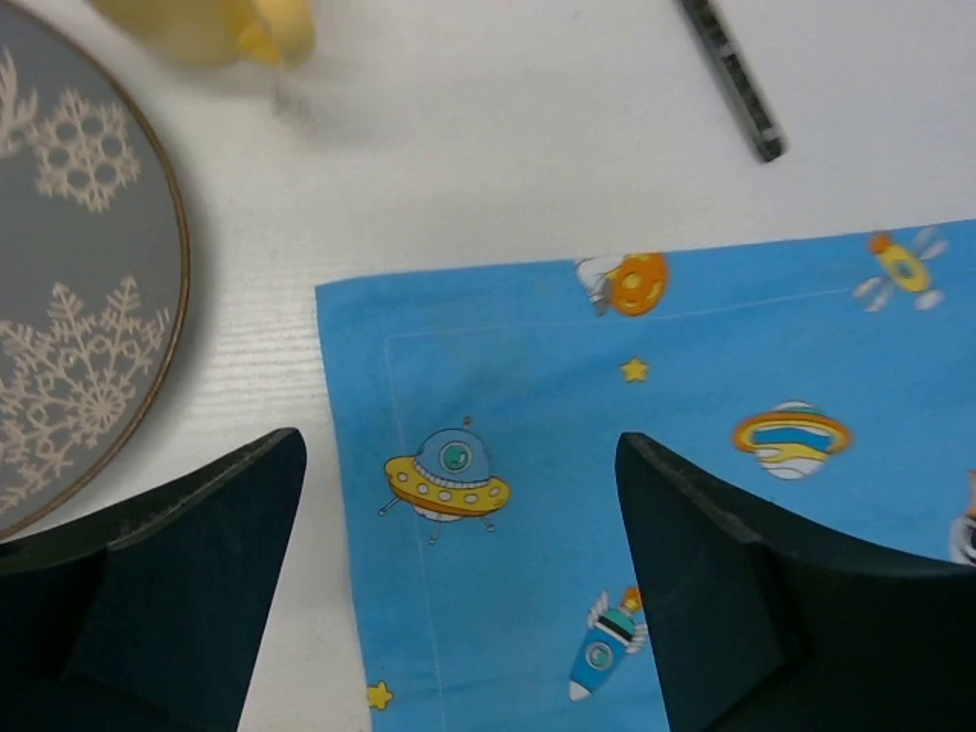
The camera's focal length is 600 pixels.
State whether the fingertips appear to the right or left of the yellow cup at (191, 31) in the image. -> Right.
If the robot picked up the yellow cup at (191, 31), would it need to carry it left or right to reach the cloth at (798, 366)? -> Right.
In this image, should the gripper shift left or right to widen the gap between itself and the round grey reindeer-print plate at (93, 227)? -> Right.
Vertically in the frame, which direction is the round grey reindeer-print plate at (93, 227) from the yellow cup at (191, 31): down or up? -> Down.
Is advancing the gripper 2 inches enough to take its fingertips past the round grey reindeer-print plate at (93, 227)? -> No.
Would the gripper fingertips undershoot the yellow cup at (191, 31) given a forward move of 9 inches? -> No.
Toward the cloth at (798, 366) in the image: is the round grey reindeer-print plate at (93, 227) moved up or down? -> Down.
